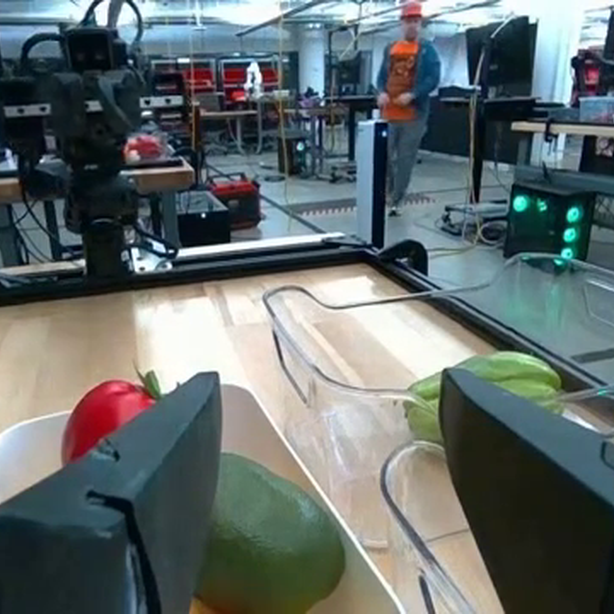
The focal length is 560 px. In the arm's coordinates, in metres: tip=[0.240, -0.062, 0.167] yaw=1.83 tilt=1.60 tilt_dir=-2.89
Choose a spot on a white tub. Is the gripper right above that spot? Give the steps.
White tub: at (26, 447)
Spot straight below the gripper: below the image
Error right in the image ≈ -0.141 m
Error up in the image ≈ 0.154 m
Image right, in the arm's axes = (cos(yaw), sin(yaw)) = (cos(1.83), sin(1.83)) = (-0.256, 0.967)
Image up, in the arm's axes = (-sin(yaw), cos(yaw)) = (-0.967, -0.256)
Move = error right * image right + error up * image up = -0.141 * (-0.256, 0.967) + 0.154 * (-0.967, -0.256) = (-0.113, -0.176) m
Goal = tip + move = (0.240, -0.062) + (-0.113, -0.176) = (0.127, -0.238) m
Distance to move = sqrt((-0.113)^2 + (-0.176)^2) = 0.209 m
Lined up (within 0.02 m)? 0.209 >= 0.02, so no
